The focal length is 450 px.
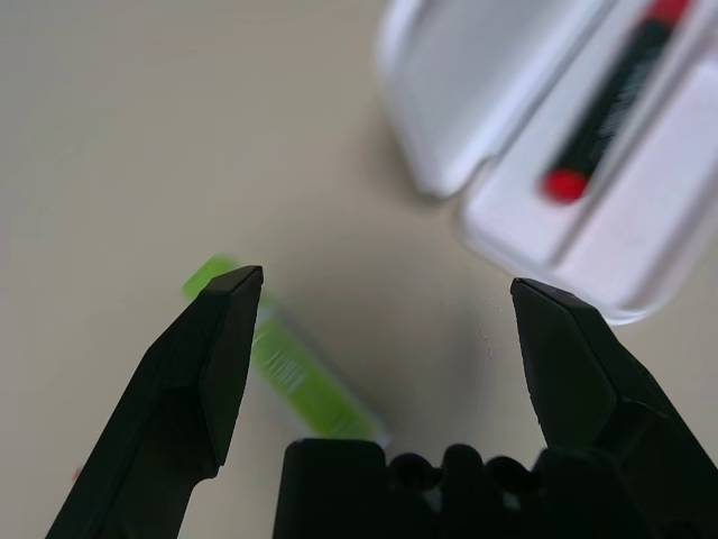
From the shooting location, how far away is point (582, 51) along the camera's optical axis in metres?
0.20

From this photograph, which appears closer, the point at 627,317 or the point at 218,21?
the point at 627,317

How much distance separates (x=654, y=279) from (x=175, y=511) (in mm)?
181

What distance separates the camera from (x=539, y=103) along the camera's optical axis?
0.643ft

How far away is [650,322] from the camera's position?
170 mm

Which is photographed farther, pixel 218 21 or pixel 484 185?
pixel 218 21

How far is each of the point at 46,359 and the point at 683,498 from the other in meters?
0.24

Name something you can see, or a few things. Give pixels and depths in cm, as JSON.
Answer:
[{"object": "case", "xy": [539, 170], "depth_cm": 19.0}, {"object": "highlighter", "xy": [293, 371], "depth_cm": 18.1}]

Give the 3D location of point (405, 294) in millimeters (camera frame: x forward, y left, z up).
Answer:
(188, -20, -10)

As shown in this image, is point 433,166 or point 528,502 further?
point 433,166

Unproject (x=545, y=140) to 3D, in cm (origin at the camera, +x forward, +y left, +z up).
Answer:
(19.3, -8.2, 5.7)

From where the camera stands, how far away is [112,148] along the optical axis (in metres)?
0.23

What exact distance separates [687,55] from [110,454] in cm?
25.3

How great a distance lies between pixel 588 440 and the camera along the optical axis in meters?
0.08

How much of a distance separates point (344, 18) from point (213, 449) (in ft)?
0.74

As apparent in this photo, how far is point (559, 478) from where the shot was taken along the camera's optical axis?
0.06m

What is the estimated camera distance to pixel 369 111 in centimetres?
21.5

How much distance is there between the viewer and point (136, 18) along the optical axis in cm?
25.8
